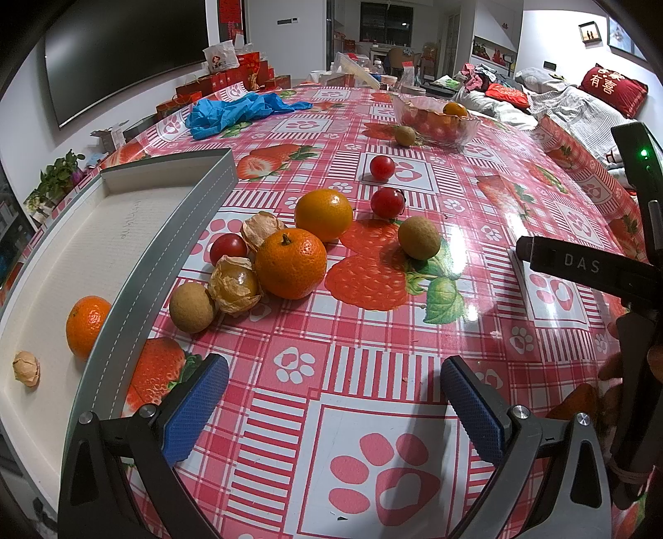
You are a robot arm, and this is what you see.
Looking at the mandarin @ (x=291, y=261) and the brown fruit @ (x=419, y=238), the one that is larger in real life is the mandarin.
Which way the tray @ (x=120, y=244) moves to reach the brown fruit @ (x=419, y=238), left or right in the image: right.
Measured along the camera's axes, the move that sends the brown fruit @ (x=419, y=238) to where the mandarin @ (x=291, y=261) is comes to 6.9 cm to the left, 1.5 cm down and 2.2 cm back.
